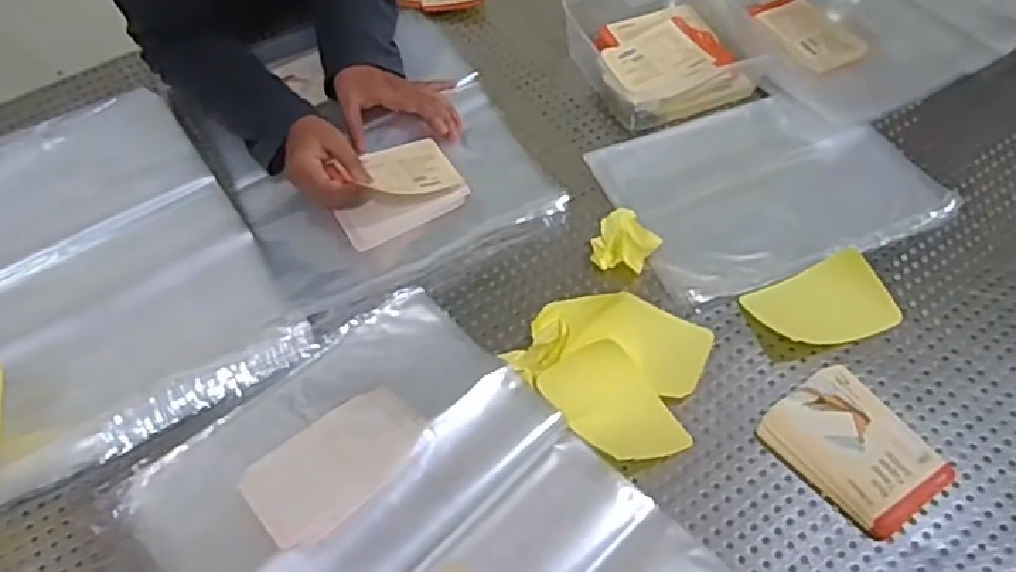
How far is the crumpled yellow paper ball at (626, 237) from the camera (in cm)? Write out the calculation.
Endpoints: (635, 212), (597, 267)
Actual size ≈ 6.6 cm
Size in the image = √((635 - 597)² + (267 - 212)²) = 67 px
Focal length ≈ 800 px
Depth = focal length · actual size / size in the image = 800 · 6.6 / 67 = 78.8 cm
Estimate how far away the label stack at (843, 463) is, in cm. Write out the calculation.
Endpoints: (789, 393), (917, 512)
Actual size ≈ 14.9 cm
Size in the image = √((917 - 789)² + (512 - 393)²) = 175 px
Depth = focal length · actual size / size in the image = 800 · 14.9 / 175 = 68.1 cm
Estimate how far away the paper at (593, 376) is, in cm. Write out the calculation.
Endpoints: (499, 356), (708, 356)
Actual size ≈ 19.0 cm
Size in the image = 708 - 499 = 209 px
Depth = focal length · actual size / size in the image = 800 · 19.0 / 209 = 72.7 cm
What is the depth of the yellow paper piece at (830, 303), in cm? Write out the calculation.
Endpoints: (760, 323), (875, 272)
Actual size ≈ 11.9 cm
Size in the image = √((875 - 760)² + (323 - 272)²) = 126 px
Depth = focal length · actual size / size in the image = 800 · 11.9 / 126 = 75.6 cm
